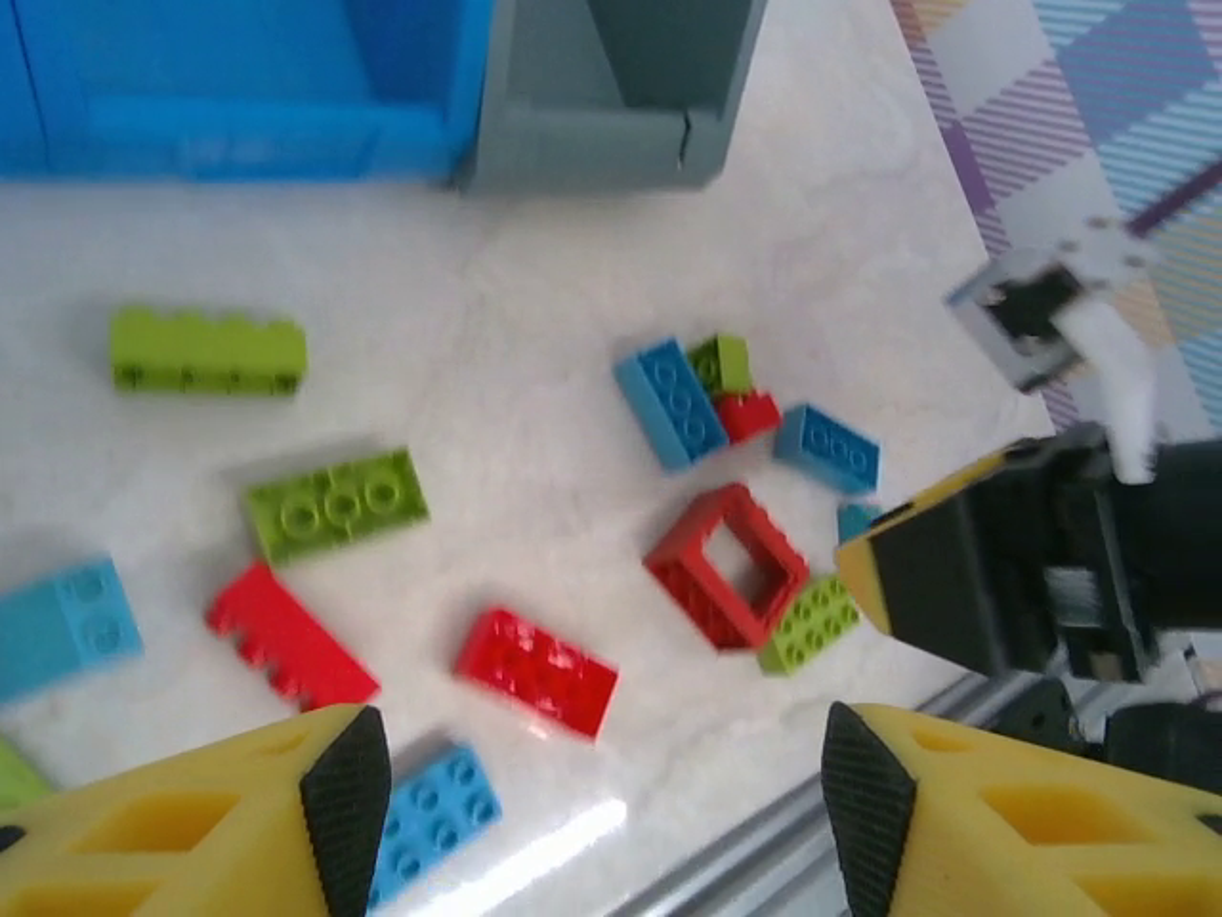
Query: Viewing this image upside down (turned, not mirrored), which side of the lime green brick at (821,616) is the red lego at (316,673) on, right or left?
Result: Right.
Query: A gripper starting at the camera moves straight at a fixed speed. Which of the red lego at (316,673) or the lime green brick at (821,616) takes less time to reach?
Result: The red lego.
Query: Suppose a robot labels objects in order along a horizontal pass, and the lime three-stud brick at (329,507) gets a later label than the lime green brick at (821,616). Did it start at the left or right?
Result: Right.
